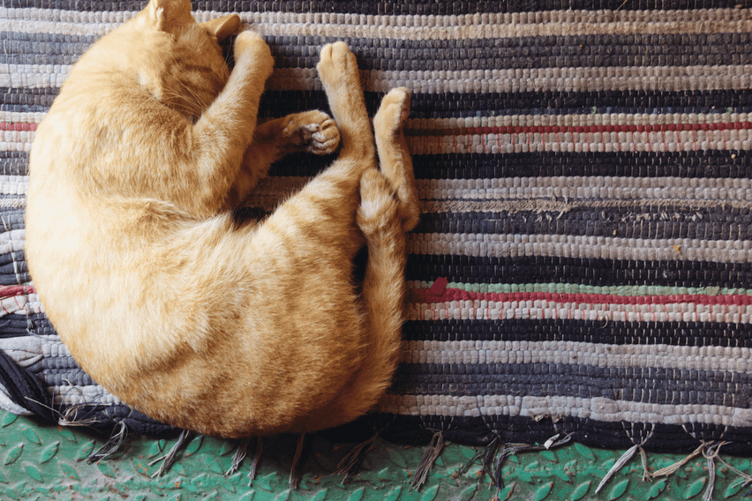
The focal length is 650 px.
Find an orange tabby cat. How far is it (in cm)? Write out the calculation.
Pixel: (184, 242)
Opposite edges: (107, 36), (332, 424)
Size in pixels = sqrt((332 - 107)^2 + (424 - 36)^2) = 449 px
Real size: about 32.4 cm
Distance from the camera = focal length * real size / size in pixels = 650 * 32.4 / 449 = 46.9 cm
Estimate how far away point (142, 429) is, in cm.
53.7
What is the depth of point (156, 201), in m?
0.478
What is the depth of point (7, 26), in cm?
56.3
